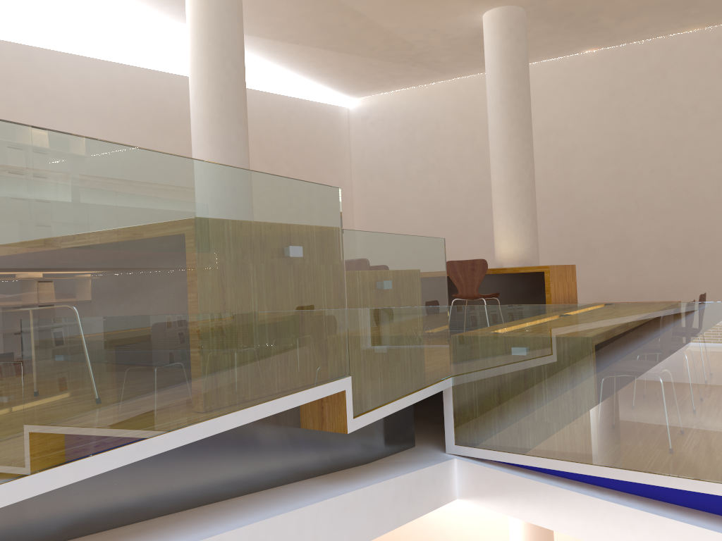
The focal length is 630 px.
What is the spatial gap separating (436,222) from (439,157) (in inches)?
34.8

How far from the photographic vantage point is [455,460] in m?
3.40

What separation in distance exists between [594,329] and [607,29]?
16.3 feet

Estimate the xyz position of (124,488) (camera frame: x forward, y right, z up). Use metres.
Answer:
(1.84, -0.70, -0.64)

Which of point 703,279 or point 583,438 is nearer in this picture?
point 583,438

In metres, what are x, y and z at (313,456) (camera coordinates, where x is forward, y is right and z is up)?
(2.70, -0.21, -0.80)

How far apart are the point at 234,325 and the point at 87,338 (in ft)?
1.71

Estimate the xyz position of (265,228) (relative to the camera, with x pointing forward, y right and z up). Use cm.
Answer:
(211, -32, 14)

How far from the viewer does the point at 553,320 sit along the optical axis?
3.09 m

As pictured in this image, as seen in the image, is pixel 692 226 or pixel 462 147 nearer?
pixel 692 226

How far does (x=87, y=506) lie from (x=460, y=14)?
5.84 meters

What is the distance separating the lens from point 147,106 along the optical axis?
630cm

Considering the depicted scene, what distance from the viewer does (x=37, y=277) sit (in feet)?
4.55

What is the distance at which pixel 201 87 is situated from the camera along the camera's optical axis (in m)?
4.62

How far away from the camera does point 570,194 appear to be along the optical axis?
24.5 feet

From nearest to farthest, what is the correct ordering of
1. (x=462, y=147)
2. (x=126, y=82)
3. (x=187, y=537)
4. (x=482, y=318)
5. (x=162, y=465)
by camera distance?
(x=187, y=537), (x=162, y=465), (x=482, y=318), (x=126, y=82), (x=462, y=147)

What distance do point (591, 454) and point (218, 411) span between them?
1.95 m

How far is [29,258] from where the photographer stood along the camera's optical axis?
138cm

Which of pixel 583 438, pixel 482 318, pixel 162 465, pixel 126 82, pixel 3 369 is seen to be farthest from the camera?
pixel 126 82

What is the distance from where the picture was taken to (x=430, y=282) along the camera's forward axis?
10.8 ft

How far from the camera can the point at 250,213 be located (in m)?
2.04

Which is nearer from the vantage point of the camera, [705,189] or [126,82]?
[126,82]

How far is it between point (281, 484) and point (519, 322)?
145 centimetres
